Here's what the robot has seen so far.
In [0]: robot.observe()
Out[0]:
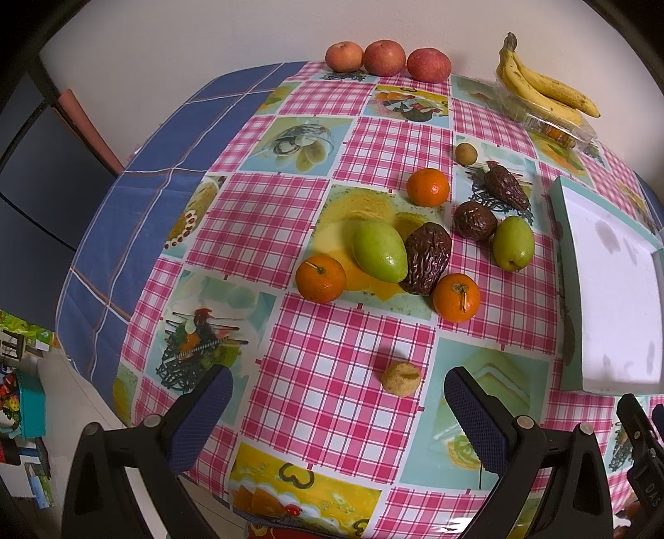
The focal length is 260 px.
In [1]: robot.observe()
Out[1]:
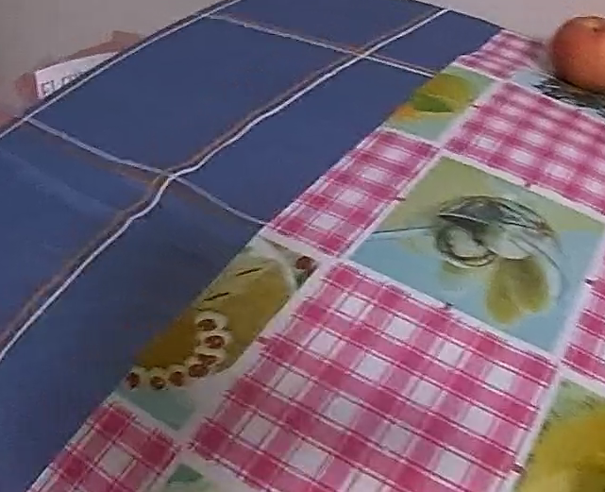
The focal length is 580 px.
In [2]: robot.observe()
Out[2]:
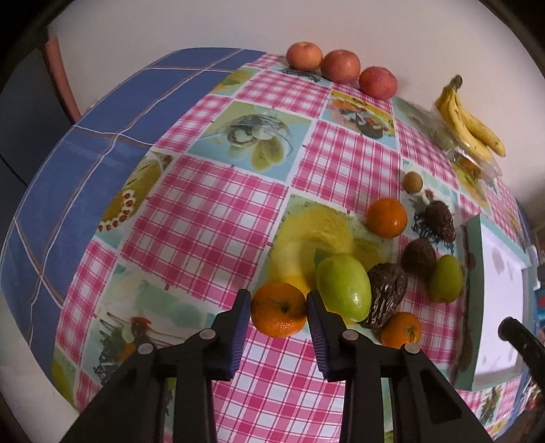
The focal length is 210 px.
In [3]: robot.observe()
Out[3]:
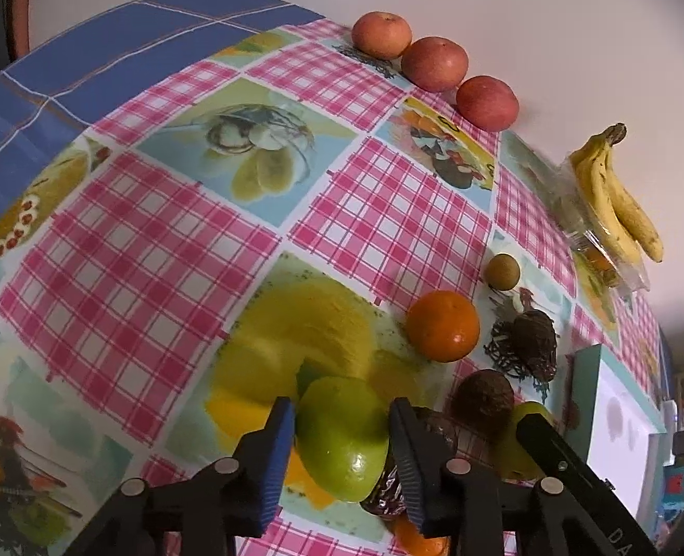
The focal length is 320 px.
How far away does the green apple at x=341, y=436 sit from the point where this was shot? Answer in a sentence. From the viewpoint of this photo, the green apple at x=341, y=436 is 4.0 inches away.
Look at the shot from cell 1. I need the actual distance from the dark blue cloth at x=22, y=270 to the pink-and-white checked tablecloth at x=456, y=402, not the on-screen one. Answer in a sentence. The real-world distance between the dark blue cloth at x=22, y=270 and the pink-and-white checked tablecloth at x=456, y=402 is approximately 9.8 inches.
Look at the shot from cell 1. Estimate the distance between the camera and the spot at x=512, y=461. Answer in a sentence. The spot at x=512, y=461 appears at a camera distance of 8.4 inches.
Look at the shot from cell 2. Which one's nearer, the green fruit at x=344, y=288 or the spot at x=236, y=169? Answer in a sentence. Weighing the green fruit at x=344, y=288 against the spot at x=236, y=169 for camera distance, the nearer is the green fruit at x=344, y=288.
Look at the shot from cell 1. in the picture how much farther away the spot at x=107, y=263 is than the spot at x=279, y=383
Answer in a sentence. The depth gap between the spot at x=279, y=383 and the farther spot at x=107, y=263 is 2.5 inches.
